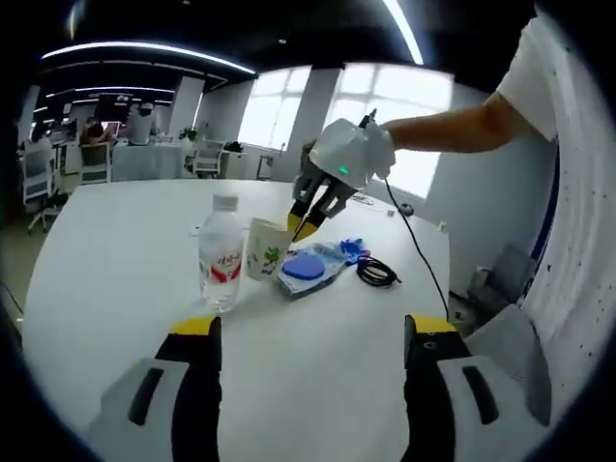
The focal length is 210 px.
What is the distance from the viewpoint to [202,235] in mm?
230

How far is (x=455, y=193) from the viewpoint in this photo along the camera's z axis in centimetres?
186.5

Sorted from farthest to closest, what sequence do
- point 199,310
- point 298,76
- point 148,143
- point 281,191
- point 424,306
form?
1. point 298,76
2. point 148,143
3. point 281,191
4. point 424,306
5. point 199,310

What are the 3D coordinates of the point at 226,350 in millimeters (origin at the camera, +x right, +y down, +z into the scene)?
(-104, 152, 211)

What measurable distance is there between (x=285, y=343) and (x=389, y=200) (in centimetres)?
244.7

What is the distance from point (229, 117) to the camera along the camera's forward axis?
14.478ft

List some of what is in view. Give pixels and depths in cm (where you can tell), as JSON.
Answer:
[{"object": "bottle", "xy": [221, 255], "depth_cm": 22.9}, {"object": "packet", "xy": [312, 267], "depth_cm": 44.7}, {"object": "cup", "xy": [265, 246], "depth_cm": 27.3}, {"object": "cable", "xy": [375, 274]}, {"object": "table", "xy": [114, 250]}]

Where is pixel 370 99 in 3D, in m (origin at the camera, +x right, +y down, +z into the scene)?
(0.877, -1.864, 2.337)

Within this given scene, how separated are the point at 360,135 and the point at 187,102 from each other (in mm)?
6192

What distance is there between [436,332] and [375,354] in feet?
0.751

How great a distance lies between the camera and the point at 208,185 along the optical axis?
0.887 metres

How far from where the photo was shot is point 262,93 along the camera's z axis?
12.044 ft

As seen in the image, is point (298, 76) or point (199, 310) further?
point (298, 76)

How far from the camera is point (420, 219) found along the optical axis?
162.8 centimetres

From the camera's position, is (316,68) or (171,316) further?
(316,68)

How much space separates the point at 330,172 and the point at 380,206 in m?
1.591

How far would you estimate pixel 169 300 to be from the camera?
247 millimetres

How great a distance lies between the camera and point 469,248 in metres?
1.819
